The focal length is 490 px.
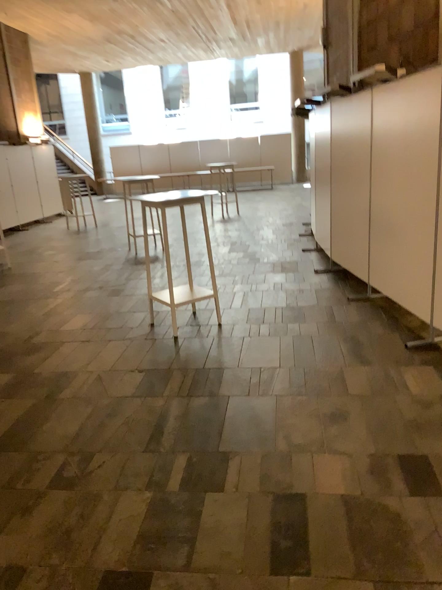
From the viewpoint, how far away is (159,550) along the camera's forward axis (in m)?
1.93

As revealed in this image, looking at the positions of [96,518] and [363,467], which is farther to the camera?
[363,467]

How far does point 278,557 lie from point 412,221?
8.78 ft

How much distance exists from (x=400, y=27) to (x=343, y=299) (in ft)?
7.62

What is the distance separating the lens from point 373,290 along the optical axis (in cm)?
475

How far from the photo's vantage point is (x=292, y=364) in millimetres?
3436

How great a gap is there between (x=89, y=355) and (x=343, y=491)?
2.36 meters

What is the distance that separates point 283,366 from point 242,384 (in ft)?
1.22

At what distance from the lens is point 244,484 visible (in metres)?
2.28

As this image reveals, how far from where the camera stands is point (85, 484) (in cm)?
237

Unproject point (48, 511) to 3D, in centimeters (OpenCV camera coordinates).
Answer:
(-77, 100, 221)

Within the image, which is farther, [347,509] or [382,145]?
[382,145]

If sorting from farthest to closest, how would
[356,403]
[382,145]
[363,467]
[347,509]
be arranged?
[382,145] > [356,403] > [363,467] > [347,509]

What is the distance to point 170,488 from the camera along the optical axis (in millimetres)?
2293

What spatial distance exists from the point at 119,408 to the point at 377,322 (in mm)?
2203

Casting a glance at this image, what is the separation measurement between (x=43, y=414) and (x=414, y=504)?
2.15 meters

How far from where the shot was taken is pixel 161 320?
453 cm

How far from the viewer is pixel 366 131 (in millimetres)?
4453

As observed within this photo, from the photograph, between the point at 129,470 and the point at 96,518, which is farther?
the point at 129,470

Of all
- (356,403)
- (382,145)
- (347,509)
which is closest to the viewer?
(347,509)

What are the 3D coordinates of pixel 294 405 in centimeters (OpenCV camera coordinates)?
(44, 69, 291)

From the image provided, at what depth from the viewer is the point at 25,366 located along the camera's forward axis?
3793mm

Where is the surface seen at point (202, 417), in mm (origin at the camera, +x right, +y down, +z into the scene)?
(-102, 752, 2875)
